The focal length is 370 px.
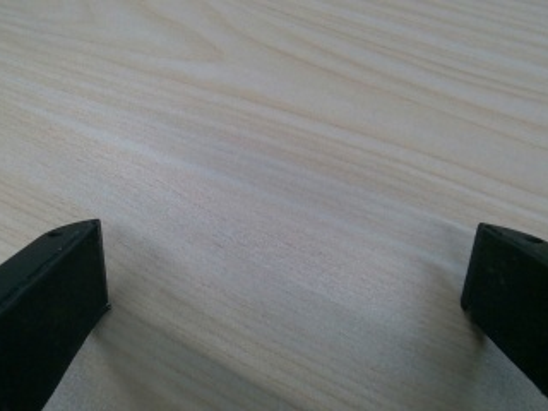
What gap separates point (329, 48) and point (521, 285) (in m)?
0.103

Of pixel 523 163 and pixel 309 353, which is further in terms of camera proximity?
pixel 523 163

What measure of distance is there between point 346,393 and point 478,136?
9.0cm

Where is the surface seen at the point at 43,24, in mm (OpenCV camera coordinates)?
(-90, -71, 138)

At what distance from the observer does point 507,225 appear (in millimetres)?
111

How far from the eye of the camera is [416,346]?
0.094 metres

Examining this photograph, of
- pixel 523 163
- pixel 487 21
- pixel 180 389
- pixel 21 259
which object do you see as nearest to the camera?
pixel 21 259

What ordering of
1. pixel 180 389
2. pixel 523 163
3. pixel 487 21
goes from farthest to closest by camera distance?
pixel 487 21
pixel 523 163
pixel 180 389

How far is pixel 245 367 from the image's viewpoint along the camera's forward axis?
8.9 centimetres

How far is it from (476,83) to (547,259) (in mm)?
89

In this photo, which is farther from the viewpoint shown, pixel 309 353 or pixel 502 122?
pixel 502 122

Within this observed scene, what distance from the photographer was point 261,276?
9.9 cm

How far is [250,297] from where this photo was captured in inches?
3.81

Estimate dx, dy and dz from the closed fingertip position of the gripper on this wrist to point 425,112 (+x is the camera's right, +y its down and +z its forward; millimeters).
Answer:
(50, -38, 15)

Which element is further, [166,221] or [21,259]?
[166,221]

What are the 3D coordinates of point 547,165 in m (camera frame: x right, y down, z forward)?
(0.084, -0.012, 0.121)

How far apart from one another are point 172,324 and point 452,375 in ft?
0.227

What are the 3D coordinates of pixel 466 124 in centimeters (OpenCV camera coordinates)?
(6.3, -2.7, 12.7)

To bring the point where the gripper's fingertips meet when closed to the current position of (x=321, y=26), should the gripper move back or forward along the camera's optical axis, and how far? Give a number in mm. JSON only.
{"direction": "forward", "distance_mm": 32}

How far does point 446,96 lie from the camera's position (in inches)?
5.19

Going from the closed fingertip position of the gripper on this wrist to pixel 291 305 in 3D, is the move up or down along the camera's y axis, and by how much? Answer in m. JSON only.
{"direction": "down", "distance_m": 0.019}

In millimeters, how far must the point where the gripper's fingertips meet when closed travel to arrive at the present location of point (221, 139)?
33

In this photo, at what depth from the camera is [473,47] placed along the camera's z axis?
144 mm

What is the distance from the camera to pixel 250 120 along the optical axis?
0.122 meters

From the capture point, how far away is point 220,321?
3.68 inches

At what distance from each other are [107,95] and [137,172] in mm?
34

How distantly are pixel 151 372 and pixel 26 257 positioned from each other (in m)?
0.043
